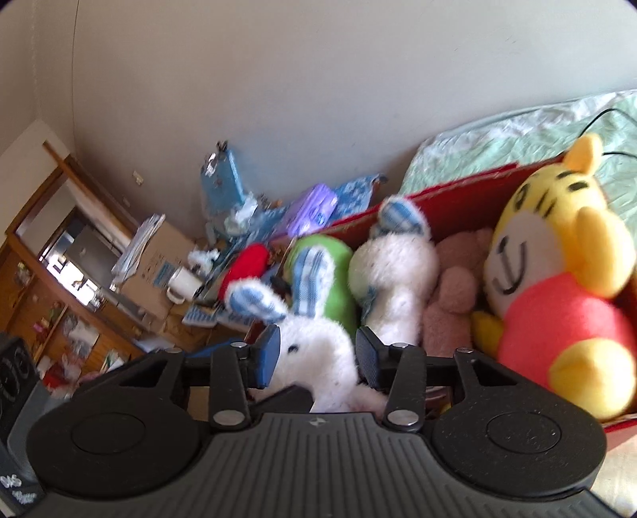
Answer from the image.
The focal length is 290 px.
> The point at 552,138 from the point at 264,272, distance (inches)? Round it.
24 inches.
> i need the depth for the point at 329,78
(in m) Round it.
0.58 metres.
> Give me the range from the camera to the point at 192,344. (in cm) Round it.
115 centimetres.
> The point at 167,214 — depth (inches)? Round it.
63 inches.
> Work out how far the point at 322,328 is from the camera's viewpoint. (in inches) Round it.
8 inches.
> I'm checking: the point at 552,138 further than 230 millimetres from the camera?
Yes.
